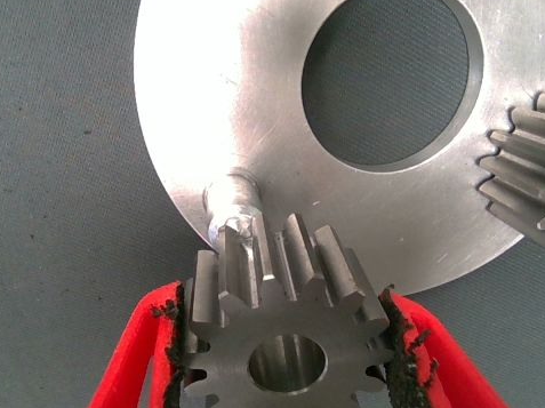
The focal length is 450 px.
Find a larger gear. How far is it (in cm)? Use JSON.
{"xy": [289, 321], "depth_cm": 8.0}
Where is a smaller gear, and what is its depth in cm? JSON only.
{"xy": [541, 190], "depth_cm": 10.7}
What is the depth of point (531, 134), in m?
0.118
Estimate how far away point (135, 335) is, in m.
0.076
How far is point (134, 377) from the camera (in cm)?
7.1
